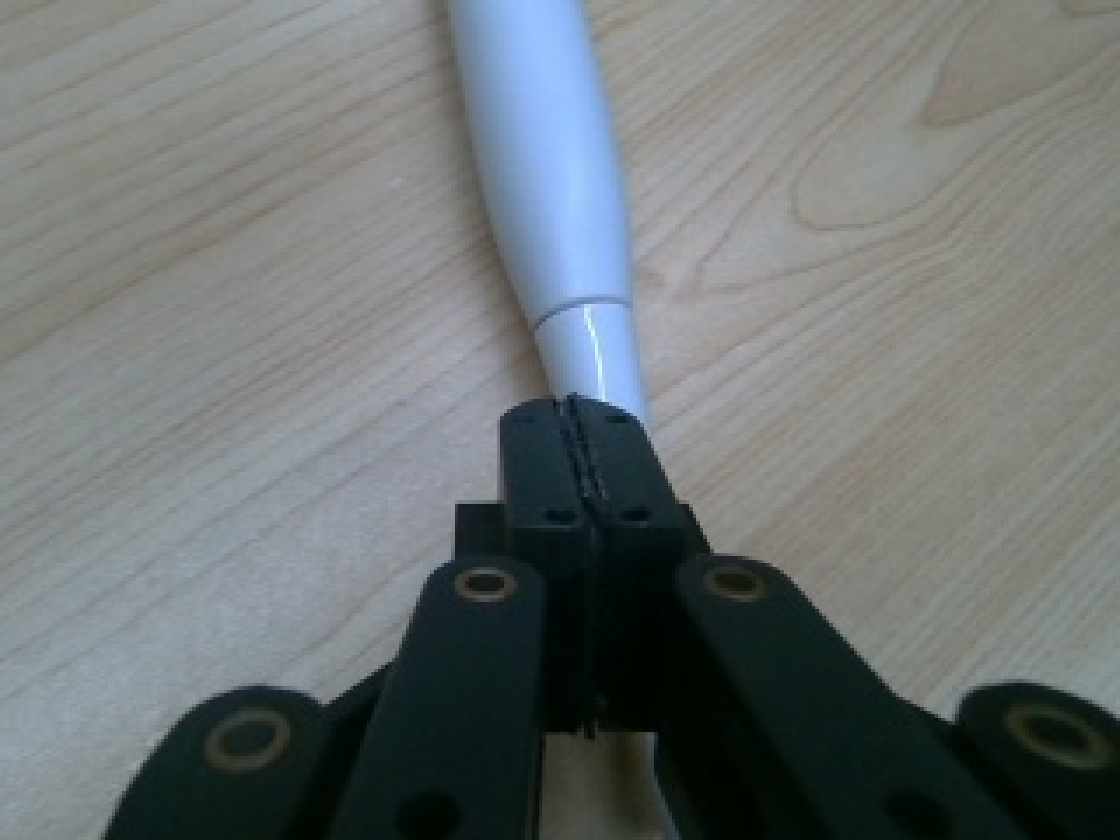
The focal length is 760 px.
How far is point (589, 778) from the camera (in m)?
0.098
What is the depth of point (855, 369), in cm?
13.7
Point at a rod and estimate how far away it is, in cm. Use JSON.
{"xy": [547, 194], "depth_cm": 12.7}
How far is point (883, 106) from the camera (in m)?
0.160
